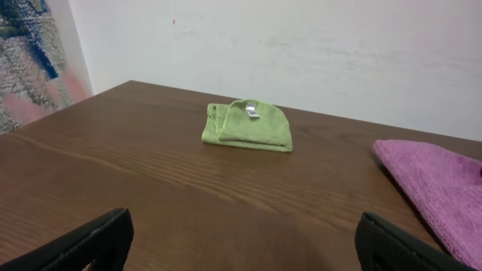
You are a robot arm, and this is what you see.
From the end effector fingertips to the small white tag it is 41.6 centimetres.
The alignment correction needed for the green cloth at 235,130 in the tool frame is 1.5 centimetres left and 12.0 centimetres down.
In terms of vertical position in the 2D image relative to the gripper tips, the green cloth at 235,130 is further up.
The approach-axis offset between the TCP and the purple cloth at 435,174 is 23.2 centimetres.
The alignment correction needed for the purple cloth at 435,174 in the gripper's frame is 29.0 centimetres right and 14.1 centimetres down.
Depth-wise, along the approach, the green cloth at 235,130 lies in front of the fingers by 34.2 centimetres.
